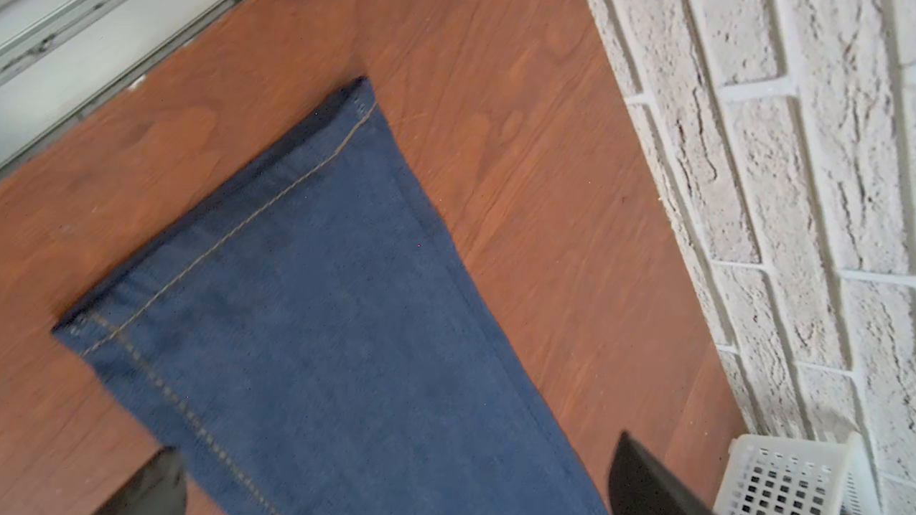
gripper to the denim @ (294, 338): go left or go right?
left
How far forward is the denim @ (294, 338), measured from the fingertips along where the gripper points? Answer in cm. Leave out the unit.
11.6
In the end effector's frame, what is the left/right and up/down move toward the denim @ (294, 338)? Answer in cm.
left 4.8, then down 7.4
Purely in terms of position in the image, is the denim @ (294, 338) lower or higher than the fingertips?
higher
